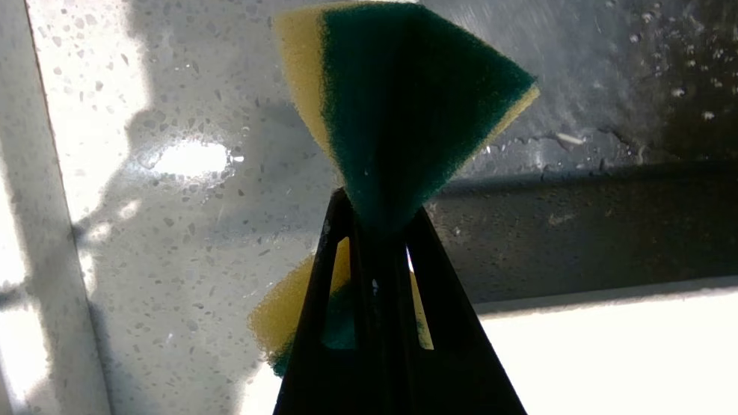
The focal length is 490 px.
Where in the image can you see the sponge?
(405,100)

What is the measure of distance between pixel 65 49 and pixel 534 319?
0.797 feet

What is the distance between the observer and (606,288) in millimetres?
271

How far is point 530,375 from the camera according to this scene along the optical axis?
254 millimetres

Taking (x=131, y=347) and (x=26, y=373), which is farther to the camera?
(x=131, y=347)

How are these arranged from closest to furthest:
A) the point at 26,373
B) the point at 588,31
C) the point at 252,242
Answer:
the point at 26,373, the point at 252,242, the point at 588,31

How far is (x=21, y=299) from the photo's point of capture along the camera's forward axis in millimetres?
161

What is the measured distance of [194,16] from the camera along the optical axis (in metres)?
0.187

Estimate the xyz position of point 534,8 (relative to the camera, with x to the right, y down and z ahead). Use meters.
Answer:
(0.142, -0.172, 0.434)

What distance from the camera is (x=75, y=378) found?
7.36 inches

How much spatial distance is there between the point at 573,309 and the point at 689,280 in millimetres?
76

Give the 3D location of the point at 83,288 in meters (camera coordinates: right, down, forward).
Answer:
(-0.125, 0.035, 0.201)

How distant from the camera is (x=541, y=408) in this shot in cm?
26.1

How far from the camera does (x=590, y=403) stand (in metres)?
0.267

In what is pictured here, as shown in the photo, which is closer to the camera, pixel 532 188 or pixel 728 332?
pixel 728 332

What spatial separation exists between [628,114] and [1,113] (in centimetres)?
48.8

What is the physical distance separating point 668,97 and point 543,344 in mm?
343

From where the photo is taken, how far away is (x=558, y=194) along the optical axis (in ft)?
1.483
